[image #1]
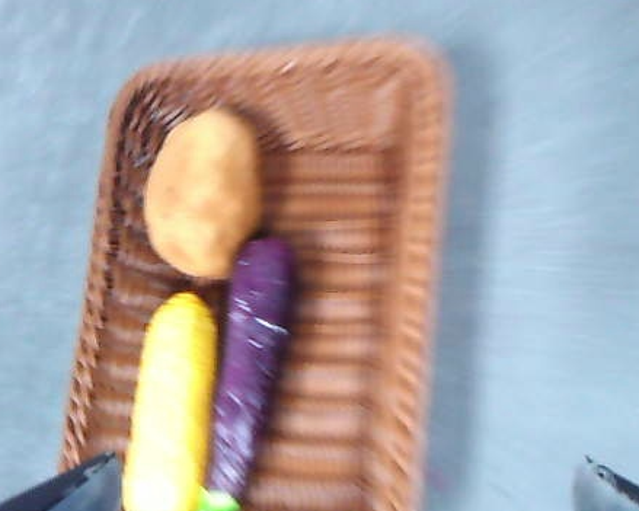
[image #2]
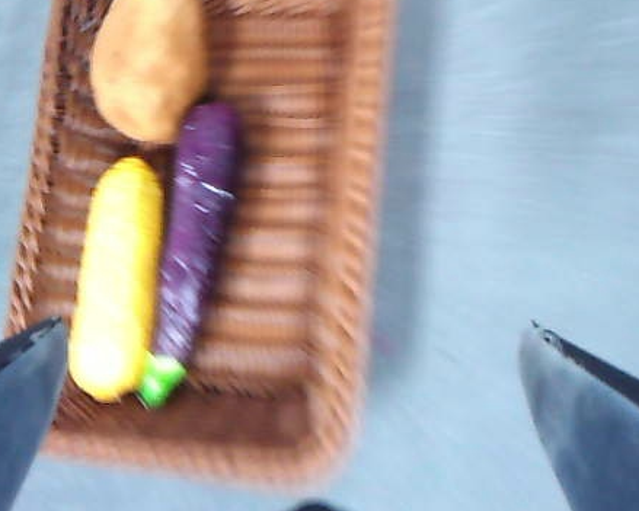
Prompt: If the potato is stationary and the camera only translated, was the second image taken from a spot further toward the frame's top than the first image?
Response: no

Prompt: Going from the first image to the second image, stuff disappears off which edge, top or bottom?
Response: top

